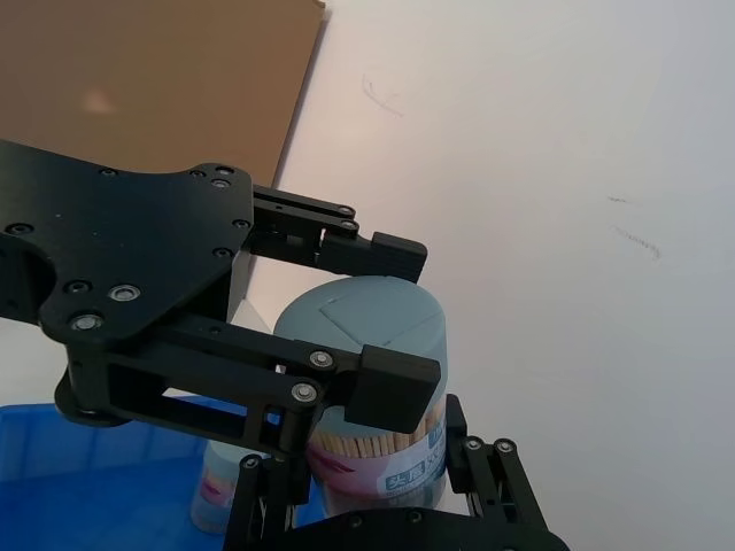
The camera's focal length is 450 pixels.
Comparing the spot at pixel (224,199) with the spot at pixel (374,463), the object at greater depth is the spot at pixel (224,199).
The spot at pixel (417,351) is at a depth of 4.8 inches.
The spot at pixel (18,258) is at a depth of 4.6 inches.
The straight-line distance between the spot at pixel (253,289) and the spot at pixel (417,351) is 28.4 inches.
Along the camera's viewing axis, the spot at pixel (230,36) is 24.4 inches out.
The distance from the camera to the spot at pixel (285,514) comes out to 4.2 inches.
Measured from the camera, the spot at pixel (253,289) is 31.9 inches away.
